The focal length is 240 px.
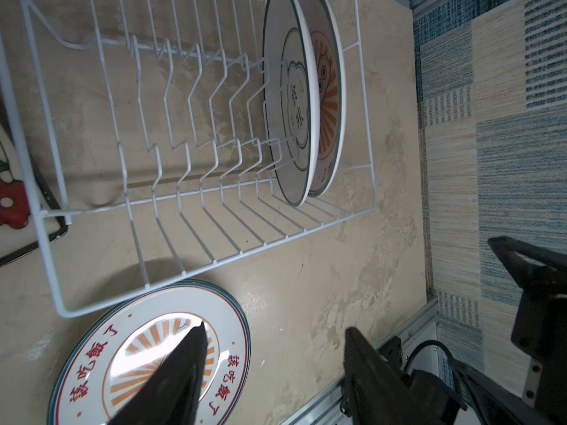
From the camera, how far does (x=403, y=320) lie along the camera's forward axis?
605mm

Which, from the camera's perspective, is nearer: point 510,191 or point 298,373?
point 298,373

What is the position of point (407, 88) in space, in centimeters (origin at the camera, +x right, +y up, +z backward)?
(29.8, 28.3, -57.6)

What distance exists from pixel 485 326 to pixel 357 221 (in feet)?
1.50

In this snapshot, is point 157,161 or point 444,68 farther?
point 444,68

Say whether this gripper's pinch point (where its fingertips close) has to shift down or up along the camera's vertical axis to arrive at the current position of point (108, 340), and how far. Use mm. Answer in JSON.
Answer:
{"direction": "down", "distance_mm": 71}

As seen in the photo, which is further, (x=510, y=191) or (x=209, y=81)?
(x=510, y=191)

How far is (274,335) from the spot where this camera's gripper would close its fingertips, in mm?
311

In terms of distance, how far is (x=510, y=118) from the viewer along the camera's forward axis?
51.4 centimetres

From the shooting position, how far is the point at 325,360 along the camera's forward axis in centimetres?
44.8

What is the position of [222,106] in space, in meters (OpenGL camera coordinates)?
(-0.082, 0.132, -0.313)

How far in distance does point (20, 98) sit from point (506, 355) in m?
0.96

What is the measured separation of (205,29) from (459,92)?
59.5cm

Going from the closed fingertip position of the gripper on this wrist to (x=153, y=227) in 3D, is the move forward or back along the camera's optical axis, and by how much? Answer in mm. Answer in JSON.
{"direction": "forward", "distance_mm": 174}

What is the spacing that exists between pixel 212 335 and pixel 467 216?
0.64m

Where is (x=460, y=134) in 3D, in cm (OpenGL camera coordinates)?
(43.1, 17.9, -58.9)

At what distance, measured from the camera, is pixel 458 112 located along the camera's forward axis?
22.99 inches

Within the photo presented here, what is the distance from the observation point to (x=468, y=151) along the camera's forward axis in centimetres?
58.2

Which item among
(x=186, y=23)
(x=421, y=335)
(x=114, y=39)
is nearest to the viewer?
(x=114, y=39)

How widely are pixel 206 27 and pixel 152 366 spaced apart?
390 millimetres

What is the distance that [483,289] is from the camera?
60.7cm

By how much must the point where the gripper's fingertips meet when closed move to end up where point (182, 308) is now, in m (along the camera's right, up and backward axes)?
(-0.116, -0.056, -0.181)

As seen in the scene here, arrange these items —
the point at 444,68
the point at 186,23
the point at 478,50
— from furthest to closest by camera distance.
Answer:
1. the point at 444,68
2. the point at 478,50
3. the point at 186,23

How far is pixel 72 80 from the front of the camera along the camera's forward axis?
0.732 feet

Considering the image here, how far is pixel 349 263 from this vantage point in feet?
1.56

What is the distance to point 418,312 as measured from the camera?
0.65 meters

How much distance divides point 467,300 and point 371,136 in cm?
48.9
